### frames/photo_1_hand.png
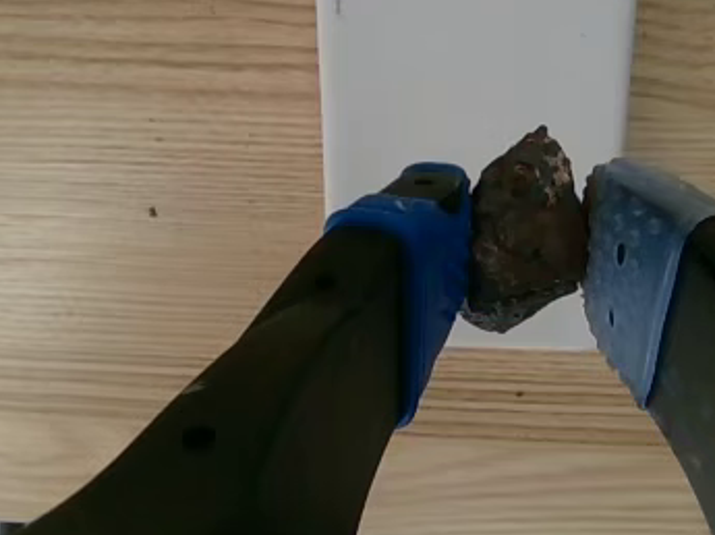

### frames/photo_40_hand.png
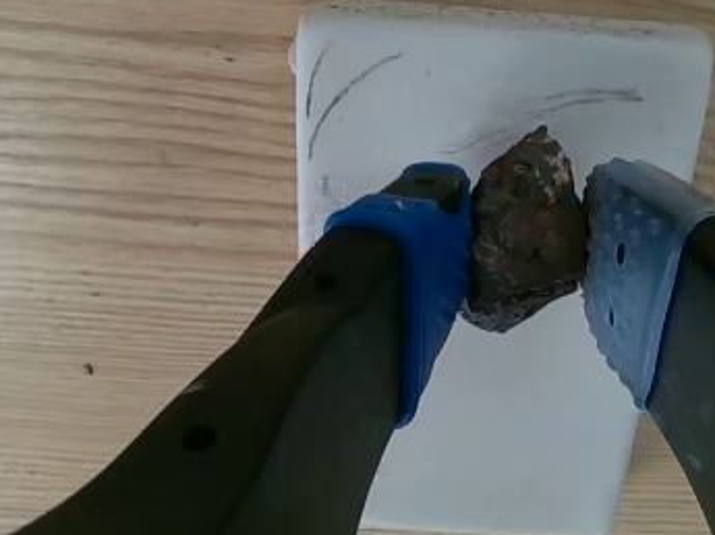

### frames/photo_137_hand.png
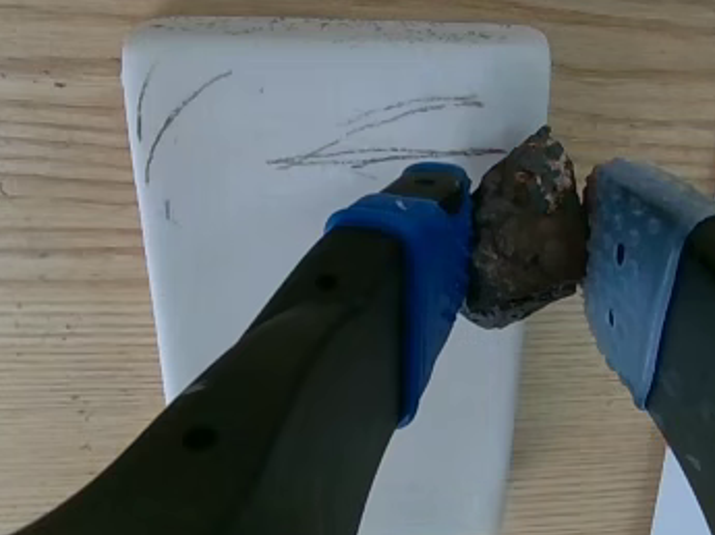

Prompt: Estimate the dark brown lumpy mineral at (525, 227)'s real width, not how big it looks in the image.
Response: 1.9 cm

